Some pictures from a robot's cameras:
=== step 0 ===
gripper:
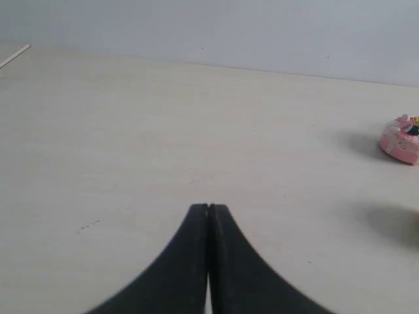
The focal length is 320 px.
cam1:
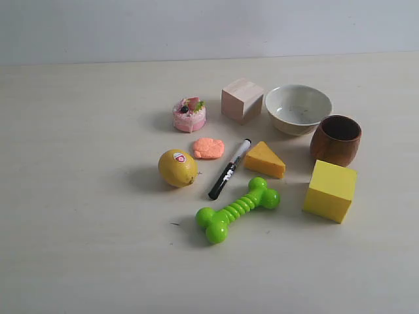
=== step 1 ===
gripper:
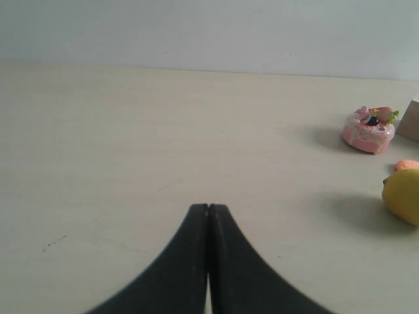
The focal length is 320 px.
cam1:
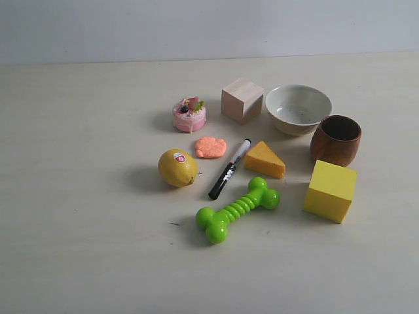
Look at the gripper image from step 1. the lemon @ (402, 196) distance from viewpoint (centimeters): 31.3
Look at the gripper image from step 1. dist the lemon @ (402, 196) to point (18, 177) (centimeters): 39.0
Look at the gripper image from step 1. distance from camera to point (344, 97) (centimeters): 57.8
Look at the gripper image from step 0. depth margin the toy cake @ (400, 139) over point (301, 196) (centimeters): 5.5
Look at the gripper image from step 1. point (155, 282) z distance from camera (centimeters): 6.9
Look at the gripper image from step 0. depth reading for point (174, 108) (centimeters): 47.5
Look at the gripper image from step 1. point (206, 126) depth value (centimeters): 45.9
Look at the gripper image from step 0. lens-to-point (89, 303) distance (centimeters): 23.3
